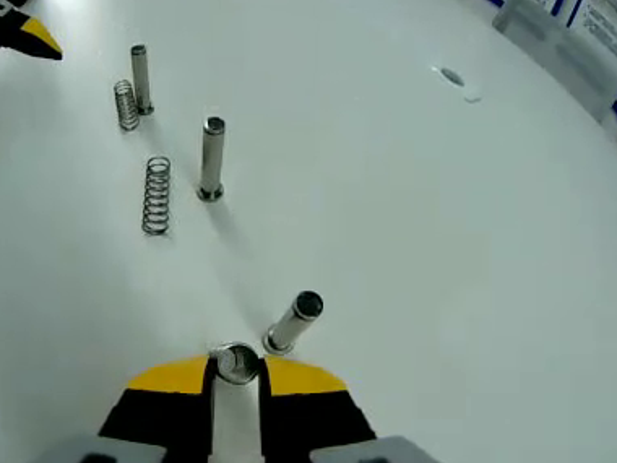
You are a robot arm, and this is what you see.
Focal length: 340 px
Would you say point 86,65 is behind point 364,406, depth-wise, from the camera's view? Reply YES or NO.
Answer: YES.
In this picture, how far from the camera is point 171,374? Roughly is fine. Write numbers in words.
Answer: Eighty-six millimetres.
How far from the camera would you say point 510,236 is? Roughly is fine. Write numbers in words.
Answer: Two hundred seventy-five millimetres.
Say the depth of point 497,197. Roughly is fine. Write numbers in words.
Answer: Two hundred ninety-eight millimetres.
Does point 210,124 fall at a range of less than 100 millimetres from the camera? Reply YES or NO.
Answer: NO.
Camera-to-point 103,306 range? Roughly is fine. Write numbers in words.
Answer: One hundred fifty-six millimetres.
How far is point 497,197 located from point 103,306? Roughly is fine. Write numbers in words.
Answer: Three hundred thirty-three millimetres.
